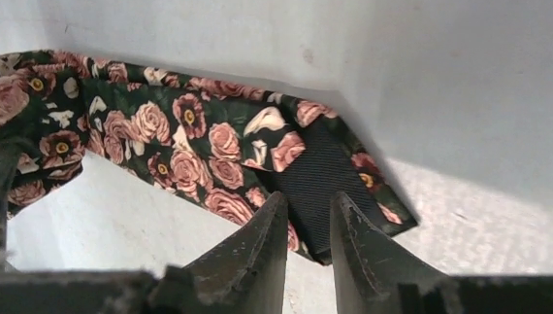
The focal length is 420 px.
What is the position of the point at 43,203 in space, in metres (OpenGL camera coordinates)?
(-0.209, -0.042, -0.391)

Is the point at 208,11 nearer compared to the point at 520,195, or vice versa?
the point at 520,195

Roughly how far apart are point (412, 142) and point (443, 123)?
1.4 cm

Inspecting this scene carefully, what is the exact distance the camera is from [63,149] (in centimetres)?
27.0

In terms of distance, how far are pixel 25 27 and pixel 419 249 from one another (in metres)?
0.293

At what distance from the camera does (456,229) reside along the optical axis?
15.0 cm

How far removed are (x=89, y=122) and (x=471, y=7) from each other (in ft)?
0.775

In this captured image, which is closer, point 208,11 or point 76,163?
point 208,11

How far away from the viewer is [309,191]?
182 millimetres

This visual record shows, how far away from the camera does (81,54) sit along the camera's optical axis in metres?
0.264

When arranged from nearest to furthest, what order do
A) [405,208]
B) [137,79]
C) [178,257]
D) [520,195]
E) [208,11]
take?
[520,195], [405,208], [208,11], [137,79], [178,257]

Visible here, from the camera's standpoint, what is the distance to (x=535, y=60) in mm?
115

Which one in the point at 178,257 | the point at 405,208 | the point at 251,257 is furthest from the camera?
the point at 178,257

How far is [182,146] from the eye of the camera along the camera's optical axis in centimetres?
22.2

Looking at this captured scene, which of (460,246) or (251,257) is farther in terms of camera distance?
(460,246)

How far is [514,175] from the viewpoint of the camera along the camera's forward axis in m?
0.130

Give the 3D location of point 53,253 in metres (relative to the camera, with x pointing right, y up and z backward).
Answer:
(-0.214, -0.093, -0.420)

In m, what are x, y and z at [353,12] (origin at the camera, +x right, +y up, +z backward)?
(0.027, 0.051, -0.146)

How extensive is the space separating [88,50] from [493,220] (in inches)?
9.40

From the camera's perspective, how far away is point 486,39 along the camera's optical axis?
12.2 centimetres

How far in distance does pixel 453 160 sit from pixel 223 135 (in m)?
0.103

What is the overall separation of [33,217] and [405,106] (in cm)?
39.8

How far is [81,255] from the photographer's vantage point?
379 millimetres
